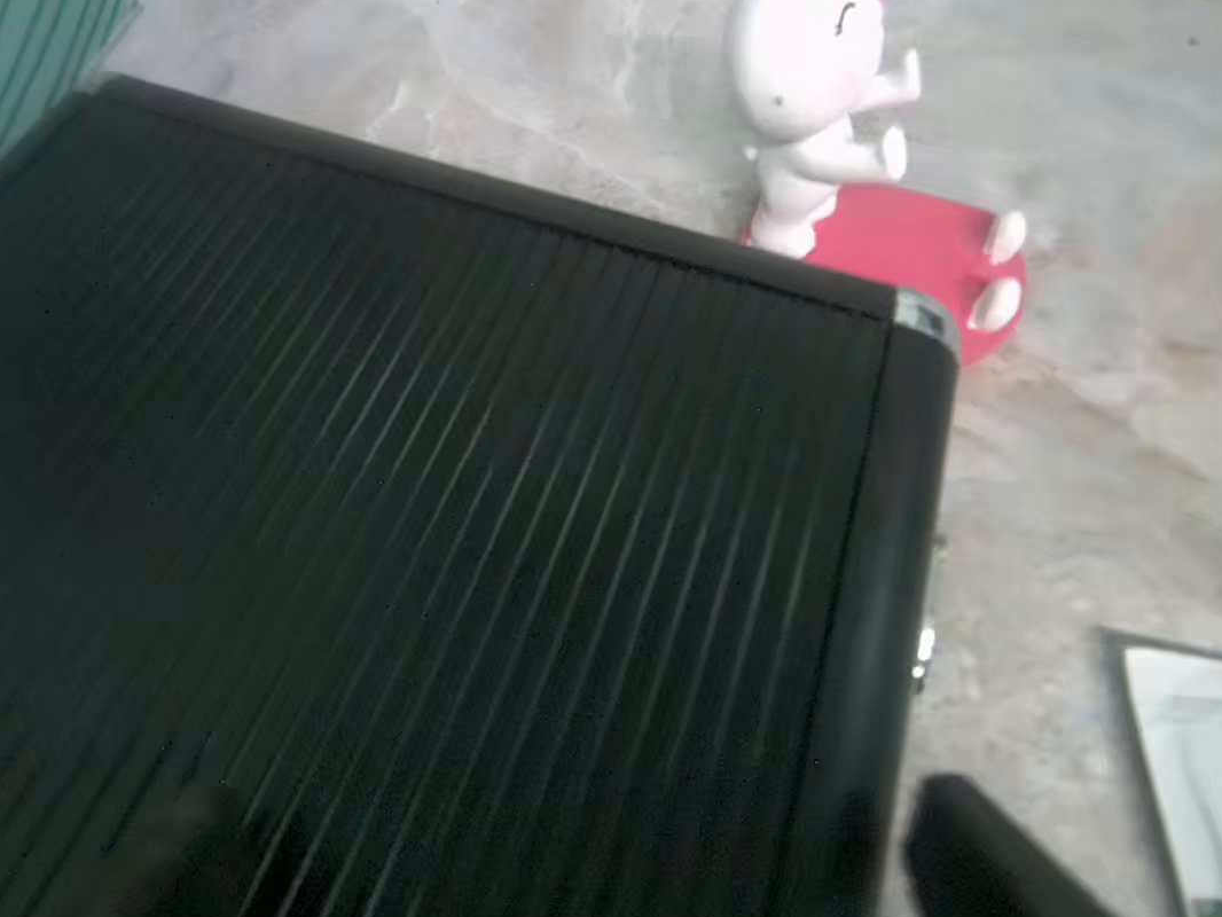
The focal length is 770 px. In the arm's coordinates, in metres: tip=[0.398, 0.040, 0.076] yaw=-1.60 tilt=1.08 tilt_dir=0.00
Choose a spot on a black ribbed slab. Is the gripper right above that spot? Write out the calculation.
Black ribbed slab: pixel (318, 559)
Going straight down, the gripper lands at: (575, 814)
Gap right in the picture ≈ -0.041 m
Gap up in the picture ≈ 0.035 m
Picture right, in the arm's axes = (cos(yaw), sin(yaw)) = (cos(-1.60), sin(-1.60)) = (-0.029, -1.000)
Picture up, in the arm's axes = (-sin(yaw), cos(yaw)) = (1.000, -0.029)
Move = gap right × picture right + gap up × picture up = -0.041 × (-0.029, -1.000) + 0.035 × (1.000, -0.029) = (0.036, 0.040) m
New position = tip + move = (0.398, 0.040) + (0.036, 0.040) = (0.434, 0.080) m
Length of the move = √(0.036² + 0.040²) = 0.054 m
Lined up (within 0.02 m)? 0.054 ≥ 0.02, so no
